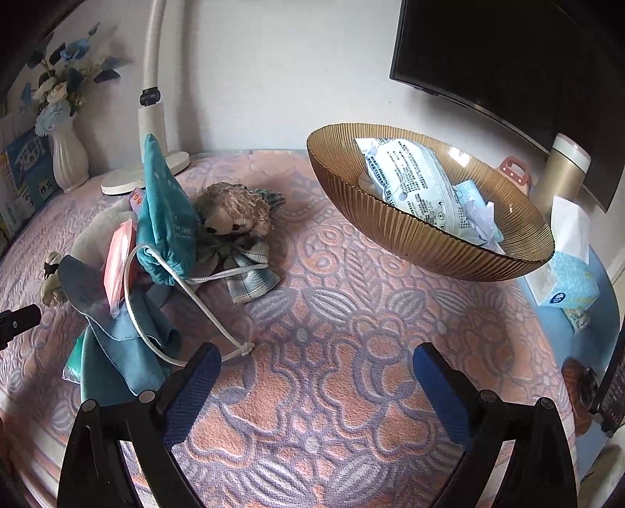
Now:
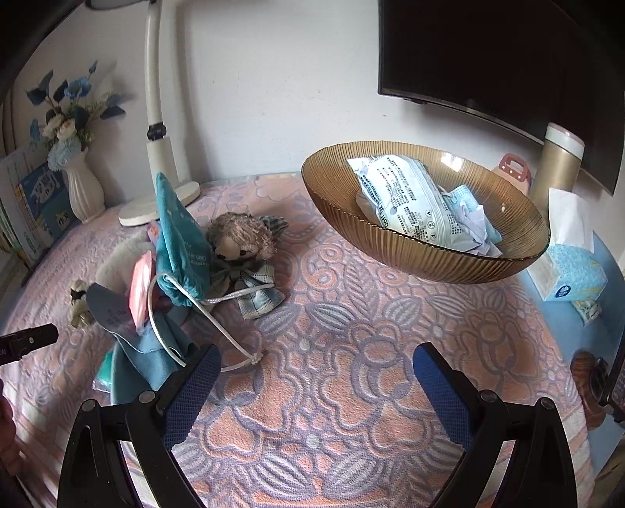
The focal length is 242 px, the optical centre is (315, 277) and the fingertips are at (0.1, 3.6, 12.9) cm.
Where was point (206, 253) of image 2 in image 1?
[192, 225]
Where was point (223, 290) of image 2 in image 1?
[211, 268]
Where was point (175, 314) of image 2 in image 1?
[154, 294]
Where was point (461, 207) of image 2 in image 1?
[471, 202]
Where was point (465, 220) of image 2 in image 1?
[473, 215]
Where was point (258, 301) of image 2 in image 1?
[250, 283]
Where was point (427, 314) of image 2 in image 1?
[430, 309]
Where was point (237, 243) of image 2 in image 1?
[230, 216]
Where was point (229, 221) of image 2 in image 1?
[223, 191]
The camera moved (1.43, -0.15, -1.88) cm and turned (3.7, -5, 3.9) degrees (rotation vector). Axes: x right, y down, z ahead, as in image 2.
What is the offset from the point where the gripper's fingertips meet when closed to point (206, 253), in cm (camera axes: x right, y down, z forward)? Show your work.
In image 1: (192, 225)
Lens distortion: too large to triangulate
Depth by eye: about 21.2 cm
Right of the camera: about -10.4 cm
Down from the camera: about -2.3 cm
From the fingertips = (right, down, depth) - fingertips = (-10.4, -2.3, 21.2) - (0.1, 3.6, 12.9) = (-10.5, -5.9, 8.3) cm
Between the fingers? no
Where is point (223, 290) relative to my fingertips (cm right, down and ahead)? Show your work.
In image 1: (211, 268)
Lens distortion: too large to triangulate
Depth by eye: about 18.6 cm
Right of the camera: about -7.4 cm
Down from the camera: about 1.0 cm
From the fingertips = (right, down, depth) - fingertips = (-7.4, 1.0, 18.6) - (0.1, 3.6, 12.9) = (-7.5, -2.6, 5.7) cm
Between the fingers? no
